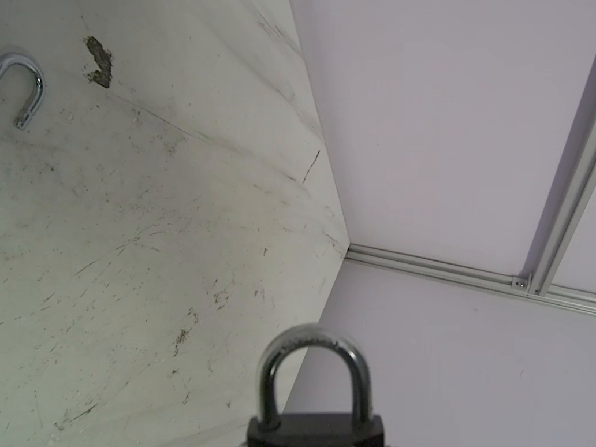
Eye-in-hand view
Where along the depth axis is pixel (465,335), counting from the camera?

Measured from the camera, pixel (465,335) is 73.7 centimeters away.

In this picture, how far from the camera is pixel (304,218)?

The distance between the camera and pixel (304,218) comes out to 63.9 centimeters.

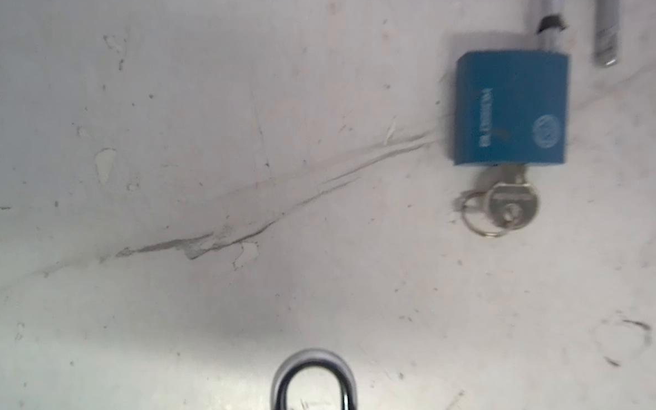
Where along the depth axis is pixel (275,223), counting from the camera?

Measured from the camera, pixel (275,223) is 13.3 centimeters away.

In this picture, how far from the camera is pixel (499,146)?

The distance between the camera and pixel (499,146) comes out to 12.7 centimeters.

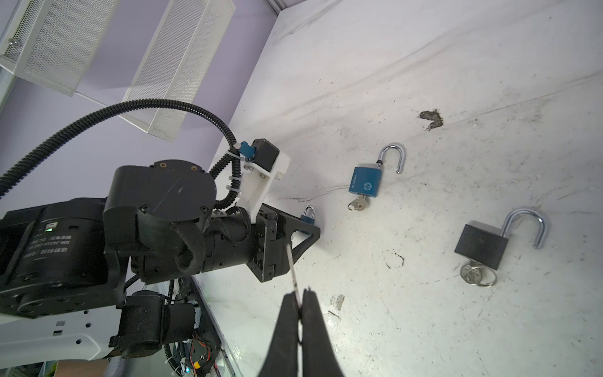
Where along the depth axis is pixel (452,310), counting from the camera?

Measured from the camera, pixel (452,310) is 20.1 centimeters away.

In this picture, how far from the camera is pixel (147,51)?

The distance between the camera and pixel (147,51) comes out to 48.2 centimeters.

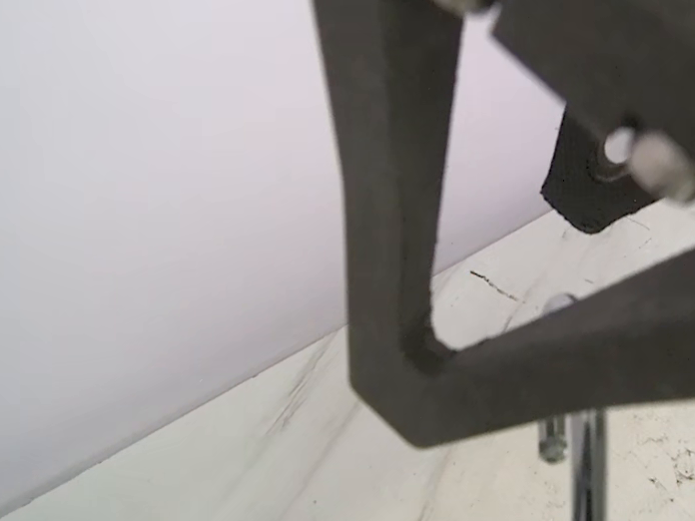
Where along the depth axis is pixel (360,75), counting from the camera?

Measured from the camera, pixel (360,75) is 6.6 centimeters away.

In this picture, how far from the camera is pixel (103,12)?

The distance between the camera and pixel (103,12) comes out to 49.8 centimeters.

